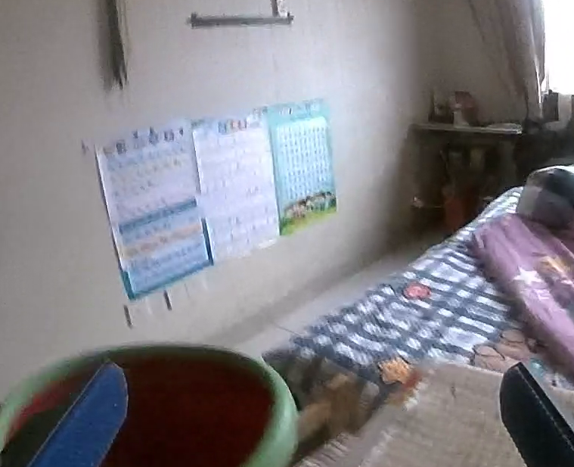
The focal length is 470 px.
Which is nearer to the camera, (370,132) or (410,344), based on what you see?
(410,344)

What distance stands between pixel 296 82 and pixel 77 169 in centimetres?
104.3

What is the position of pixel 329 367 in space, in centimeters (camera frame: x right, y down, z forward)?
(8.8, 28.2, 95.3)

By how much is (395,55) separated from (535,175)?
1288mm

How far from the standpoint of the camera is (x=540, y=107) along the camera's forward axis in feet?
7.722

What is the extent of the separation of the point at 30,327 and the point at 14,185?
1.480ft

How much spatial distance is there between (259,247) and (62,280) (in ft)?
2.821

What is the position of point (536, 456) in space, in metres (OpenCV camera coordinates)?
(0.052, 0.047, 0.080)

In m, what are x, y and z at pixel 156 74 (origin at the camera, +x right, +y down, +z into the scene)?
(-0.456, -0.547, 1.502)

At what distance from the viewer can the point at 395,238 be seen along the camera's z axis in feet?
9.037

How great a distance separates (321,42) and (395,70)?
0.659 meters

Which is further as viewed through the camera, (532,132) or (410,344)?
(532,132)

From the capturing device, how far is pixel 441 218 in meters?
2.852

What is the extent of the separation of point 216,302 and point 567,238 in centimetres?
134.0

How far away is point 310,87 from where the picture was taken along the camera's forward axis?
2.046m

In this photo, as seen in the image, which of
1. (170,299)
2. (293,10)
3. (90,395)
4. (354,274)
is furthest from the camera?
(354,274)

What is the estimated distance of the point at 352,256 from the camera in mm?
2475

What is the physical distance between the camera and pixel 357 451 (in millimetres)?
331

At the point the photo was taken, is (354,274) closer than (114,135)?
No

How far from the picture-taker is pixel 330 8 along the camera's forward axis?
2.049m

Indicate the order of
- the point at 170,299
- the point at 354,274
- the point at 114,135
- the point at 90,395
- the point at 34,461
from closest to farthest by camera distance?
the point at 34,461 < the point at 90,395 < the point at 114,135 < the point at 170,299 < the point at 354,274

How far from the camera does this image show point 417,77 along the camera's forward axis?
2673mm

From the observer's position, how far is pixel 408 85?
2.620 metres
